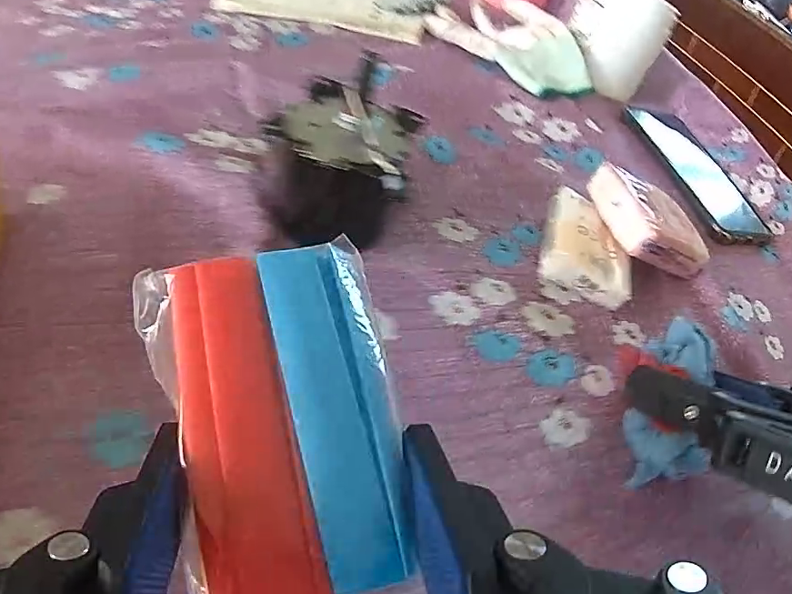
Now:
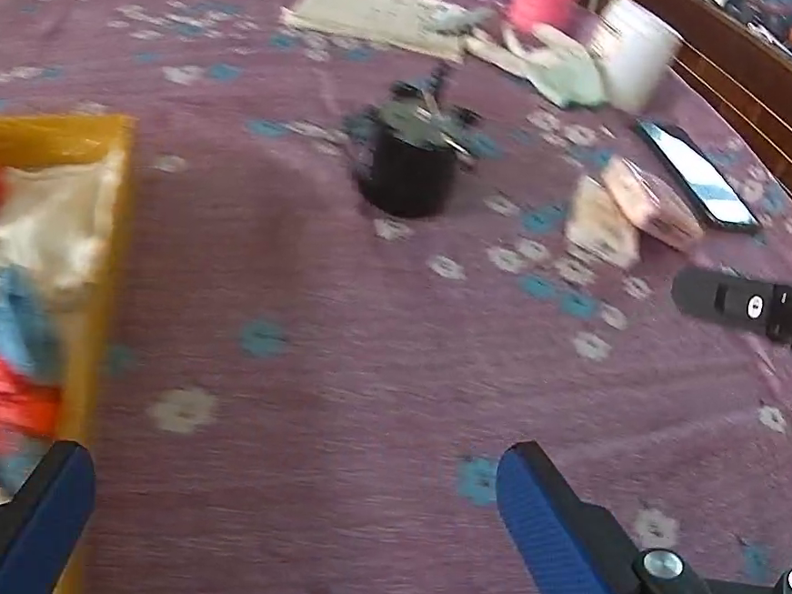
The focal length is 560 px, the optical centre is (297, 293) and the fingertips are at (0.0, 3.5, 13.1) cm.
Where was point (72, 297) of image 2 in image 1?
out of view
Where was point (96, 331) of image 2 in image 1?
out of view
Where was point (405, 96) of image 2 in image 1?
[326, 97]
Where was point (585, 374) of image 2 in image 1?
[554, 471]
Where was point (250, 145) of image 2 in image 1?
[138, 165]
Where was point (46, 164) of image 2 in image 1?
out of view
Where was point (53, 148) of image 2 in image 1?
out of view
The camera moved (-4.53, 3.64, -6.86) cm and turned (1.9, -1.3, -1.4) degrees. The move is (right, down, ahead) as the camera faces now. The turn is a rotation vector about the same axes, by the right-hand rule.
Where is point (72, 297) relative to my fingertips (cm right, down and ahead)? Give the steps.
Match in image 1: out of view, so can't triangulate
Depth ≈ 24.3 cm
Right of the camera ≈ -10.4 cm
Down from the camera ≈ 0.2 cm
From the fingertips = (right, down, depth) - fingertips = (-10.4, 0.2, 24.3) - (0.0, 3.5, 13.1) = (-10.4, -3.3, 11.2) cm
Between the fingers? no
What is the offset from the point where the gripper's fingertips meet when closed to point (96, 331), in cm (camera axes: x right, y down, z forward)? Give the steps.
Match in image 1: out of view, so can't triangulate
Depth ≈ 20.7 cm
Right of the camera ≈ -7.8 cm
Down from the camera ≈ 1.5 cm
From the fingertips = (right, down, depth) - fingertips = (-7.8, 1.5, 20.7) - (0.0, 3.5, 13.1) = (-7.8, -2.0, 7.6) cm
Between the fingers? no
